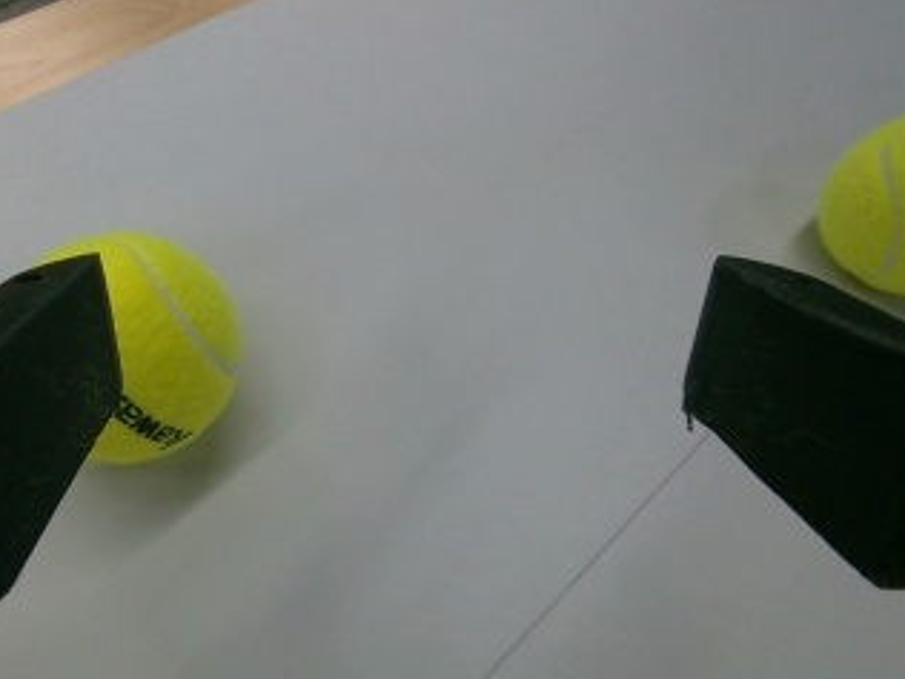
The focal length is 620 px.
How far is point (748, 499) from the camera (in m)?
0.196
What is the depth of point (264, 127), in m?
0.277
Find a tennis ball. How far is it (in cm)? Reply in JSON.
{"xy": [897, 193], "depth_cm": 20.5}
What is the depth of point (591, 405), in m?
0.212
